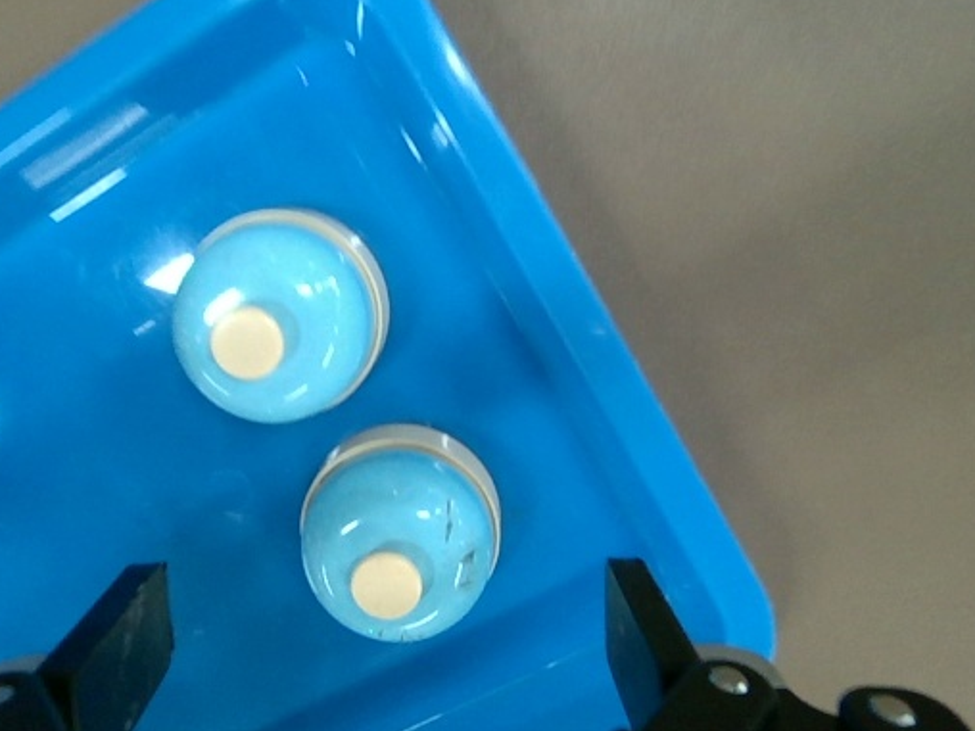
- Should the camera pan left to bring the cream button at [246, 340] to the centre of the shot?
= yes
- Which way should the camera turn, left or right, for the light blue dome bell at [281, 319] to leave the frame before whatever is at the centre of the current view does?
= right
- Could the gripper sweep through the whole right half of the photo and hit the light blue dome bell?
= no
